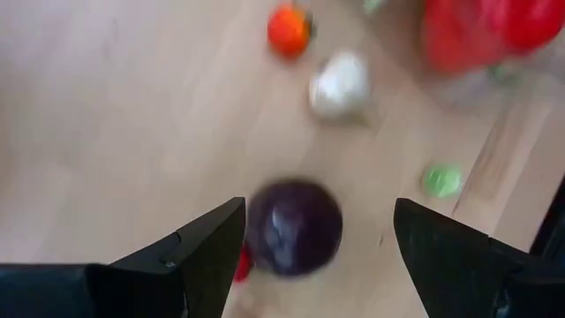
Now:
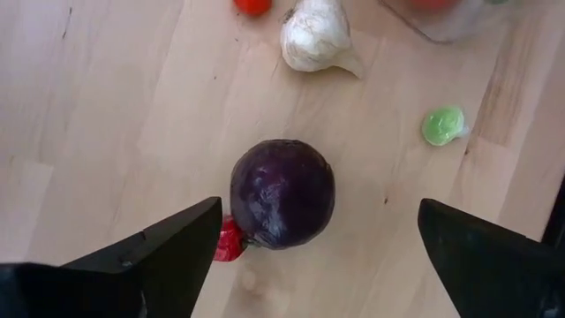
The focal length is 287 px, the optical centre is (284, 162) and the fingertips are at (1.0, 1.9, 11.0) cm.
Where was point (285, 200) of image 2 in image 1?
[298, 234]
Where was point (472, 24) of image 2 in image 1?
[475, 95]
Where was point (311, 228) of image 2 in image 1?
[317, 261]
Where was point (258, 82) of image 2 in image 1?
[282, 118]
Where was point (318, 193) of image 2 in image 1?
[328, 233]
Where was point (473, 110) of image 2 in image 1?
[467, 169]
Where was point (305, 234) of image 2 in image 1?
[311, 266]
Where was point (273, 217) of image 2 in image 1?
[284, 248]
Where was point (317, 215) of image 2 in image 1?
[325, 252]
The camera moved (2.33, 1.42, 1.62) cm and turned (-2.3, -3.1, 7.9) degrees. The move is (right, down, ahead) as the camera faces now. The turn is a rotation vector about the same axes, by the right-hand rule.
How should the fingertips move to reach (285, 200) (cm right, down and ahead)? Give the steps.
Same point in image 1: (298, 234)
Lens distortion: small
Without the rotation = (298, 234) rotated by (2.3, 3.1, -7.9) degrees = (322, 219)
Disparity in x = 322 - 285 = 37 px
Pixels from centre = 322 - 284 = 38 px
Depth = (focal length * move right - pixels from centre * move ahead) / disparity = (287 * 2.33 - 38 * 1.62) / 37 = (668.71 - 61.56) / 37 = 607.15 / 37 = 16.4 cm
Right of the camera = (x - centre x) * depth / focal length = (285 - 284) * 16.4 / 287 = 0.1 cm
Down from the camera = (y - centre y) * depth / focal length = (200 - 162) * 16.4 / 287 = 2.2 cm
From the fingertips = (right, down, depth) - fingertips = (0.1, 2.2, 16.4) - (1.0, 1.9, 11.0) = (-0.9, 0.3, 5.4) cm
Would closing now pinch that exact spot? no
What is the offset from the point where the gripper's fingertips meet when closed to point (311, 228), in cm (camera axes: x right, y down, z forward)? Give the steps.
Same point in image 1: (317, 261)
Lens distortion: small
Without the rotation = (317, 261) rotated by (2.3, 3.1, -7.9) degrees = (345, 243)
Disparity in x = 345 - 311 = 34 px
Pixels from centre = 345 - 284 = 61 px
Depth = (focal length * move right - pixels from centre * move ahead) / disparity = (287 * 2.33 - 61 * 1.62) / 34 = (668.71 - 98.82) / 34 = 569.89 / 34 = 16.8 cm
Right of the camera = (x - centre x) * depth / focal length = (311 - 284) * 16.8 / 287 = 1.6 cm
Down from the camera = (y - centre y) * depth / focal length = (228 - 162) * 16.8 / 287 = 3.9 cm
From the fingertips = (right, down, depth) - fingertips = (1.6, 3.9, 16.8) - (1.0, 1.9, 11.0) = (0.6, 2.0, 5.8) cm
Would closing now pinch that exact spot? no
